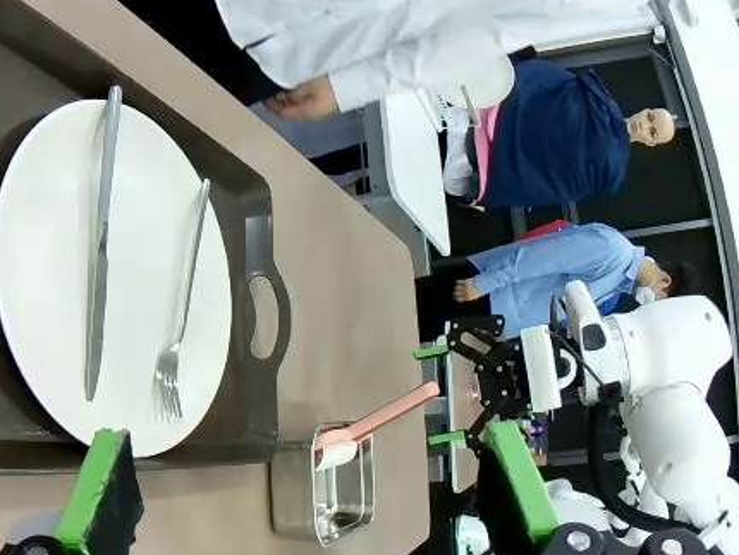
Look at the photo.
- Which one's nearer, pixel column 28, row 237 or pixel column 494, row 81?
= pixel column 28, row 237
- Would you say pixel column 406, row 129 or pixel column 397, row 243 is farther from the camera?
= pixel column 406, row 129
- Tell me if pixel column 590, row 136 is beyond 1 meter from the camera. Reply YES or NO.
= YES
- what depth is pixel column 409, row 112 at
In m, please.
= 1.6
- In this picture, how far from the camera is pixel column 738, row 292? In m, please.
= 4.3
